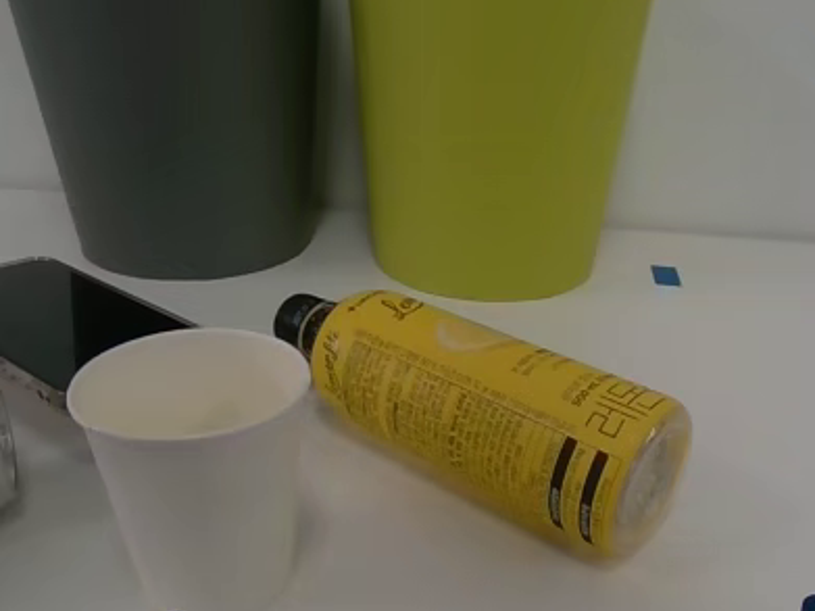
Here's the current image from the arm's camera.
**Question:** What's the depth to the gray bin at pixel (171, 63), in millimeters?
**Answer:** The camera is 454 mm from the gray bin at pixel (171, 63).

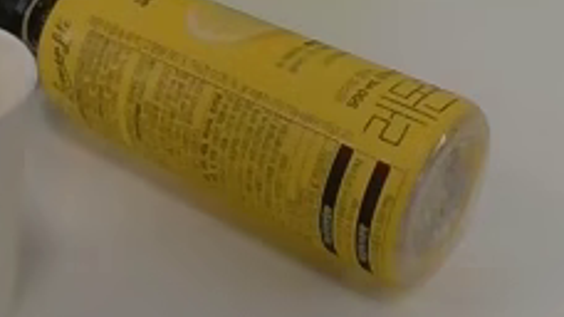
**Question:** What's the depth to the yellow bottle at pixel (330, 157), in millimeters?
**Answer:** The camera is 295 mm from the yellow bottle at pixel (330, 157).

